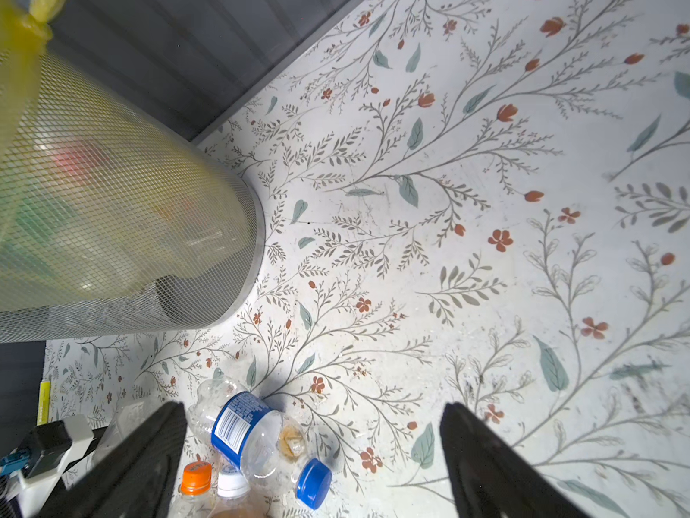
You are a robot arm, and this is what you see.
> Taking the surface at (x=111, y=194) as the reference, how far behind it is the surface at (x=435, y=270) in depth? Give it in centimeters. Round it. Say it as you would aloud.
seven centimetres
> nearer the camera? the surface at (x=593, y=412) or the surface at (x=16, y=117)
the surface at (x=16, y=117)
> What distance separates the surface at (x=180, y=342) from the surface at (x=16, y=117)? Give it in centimeters. Round it. Say it as you would aloud.
thirty-two centimetres
